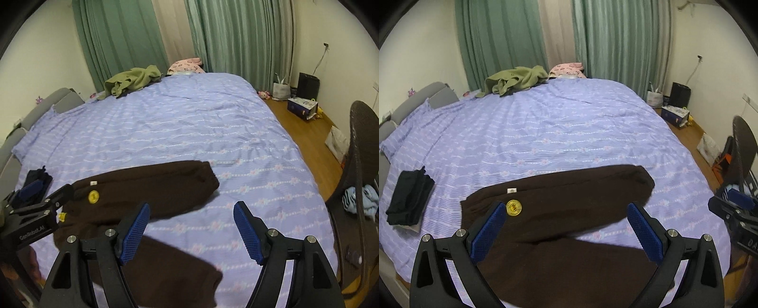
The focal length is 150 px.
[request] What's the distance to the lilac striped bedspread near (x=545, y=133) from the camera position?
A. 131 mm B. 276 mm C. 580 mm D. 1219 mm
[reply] C
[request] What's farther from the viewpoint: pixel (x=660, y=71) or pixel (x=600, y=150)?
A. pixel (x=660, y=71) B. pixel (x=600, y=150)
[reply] A
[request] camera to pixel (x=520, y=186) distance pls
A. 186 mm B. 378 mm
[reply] B
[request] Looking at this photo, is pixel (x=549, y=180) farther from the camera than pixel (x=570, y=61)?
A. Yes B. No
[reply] B
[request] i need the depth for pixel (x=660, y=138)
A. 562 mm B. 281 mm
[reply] A
